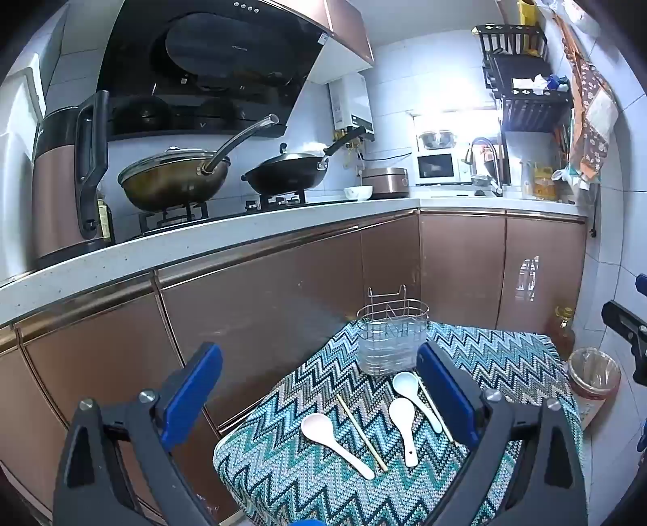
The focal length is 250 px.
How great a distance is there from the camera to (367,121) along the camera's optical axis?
1.510 m

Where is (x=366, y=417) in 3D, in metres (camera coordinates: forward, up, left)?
(0.367, -0.247, -0.080)

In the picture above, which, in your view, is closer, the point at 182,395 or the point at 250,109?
the point at 182,395

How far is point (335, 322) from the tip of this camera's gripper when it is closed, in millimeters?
549

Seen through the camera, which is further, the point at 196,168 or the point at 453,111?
the point at 453,111

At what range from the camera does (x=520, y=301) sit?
2.990 ft

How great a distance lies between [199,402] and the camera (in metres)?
0.087

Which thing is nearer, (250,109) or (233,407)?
(233,407)

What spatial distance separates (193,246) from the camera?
0.345 meters

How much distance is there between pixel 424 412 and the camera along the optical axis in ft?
1.125

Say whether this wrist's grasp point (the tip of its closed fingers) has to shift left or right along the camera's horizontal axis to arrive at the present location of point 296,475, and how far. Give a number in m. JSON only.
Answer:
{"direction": "left", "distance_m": 0.034}

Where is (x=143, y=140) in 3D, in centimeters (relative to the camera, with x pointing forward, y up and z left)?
(64.9, 49.1, 65.5)

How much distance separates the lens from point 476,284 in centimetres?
105.7

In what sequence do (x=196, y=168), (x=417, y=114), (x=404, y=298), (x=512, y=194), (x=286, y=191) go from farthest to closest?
(x=417, y=114), (x=512, y=194), (x=404, y=298), (x=286, y=191), (x=196, y=168)

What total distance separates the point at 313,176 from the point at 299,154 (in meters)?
0.094

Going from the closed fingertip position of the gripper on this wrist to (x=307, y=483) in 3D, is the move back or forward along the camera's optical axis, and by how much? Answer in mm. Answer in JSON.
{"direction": "forward", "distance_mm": 120}

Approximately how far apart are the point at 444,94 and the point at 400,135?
0.494 metres

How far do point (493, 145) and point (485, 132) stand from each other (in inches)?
9.33

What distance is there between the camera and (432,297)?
1.234m

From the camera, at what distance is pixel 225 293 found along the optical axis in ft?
1.329

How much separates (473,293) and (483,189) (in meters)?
0.738

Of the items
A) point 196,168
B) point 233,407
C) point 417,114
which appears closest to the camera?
point 233,407

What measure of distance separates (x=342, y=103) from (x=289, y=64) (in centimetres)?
68.3

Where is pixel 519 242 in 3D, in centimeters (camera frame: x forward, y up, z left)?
(85.9, 13.9, -91.3)

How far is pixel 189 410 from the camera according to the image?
7.8 cm

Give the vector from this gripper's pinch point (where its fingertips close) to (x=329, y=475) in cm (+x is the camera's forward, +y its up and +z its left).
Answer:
(13.2, -24.9, -1.3)

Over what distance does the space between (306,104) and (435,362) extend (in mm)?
1587
